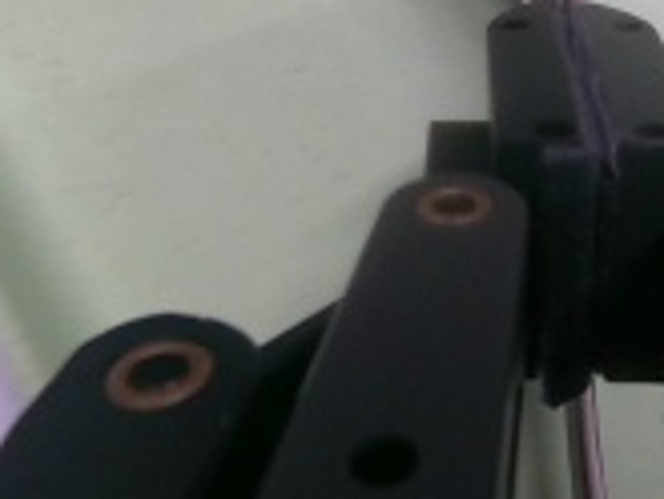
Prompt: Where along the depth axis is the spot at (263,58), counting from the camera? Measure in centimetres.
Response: 11.9

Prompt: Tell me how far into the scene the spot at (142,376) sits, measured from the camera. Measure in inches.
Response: 2.7

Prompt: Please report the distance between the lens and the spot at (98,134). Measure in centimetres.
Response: 11.9

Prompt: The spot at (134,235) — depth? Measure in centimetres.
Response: 11.8

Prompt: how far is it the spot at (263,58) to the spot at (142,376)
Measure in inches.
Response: 2.5

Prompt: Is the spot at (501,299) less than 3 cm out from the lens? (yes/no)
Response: no

